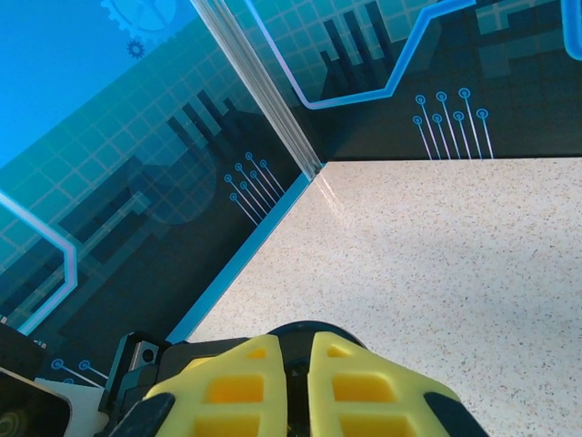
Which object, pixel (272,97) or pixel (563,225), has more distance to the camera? Pixel (272,97).
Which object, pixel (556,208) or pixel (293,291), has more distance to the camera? Pixel (293,291).
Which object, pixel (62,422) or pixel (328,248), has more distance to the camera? Pixel (328,248).
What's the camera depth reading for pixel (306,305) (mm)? 580 millimeters.
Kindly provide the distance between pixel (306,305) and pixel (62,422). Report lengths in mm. 481 millimeters.
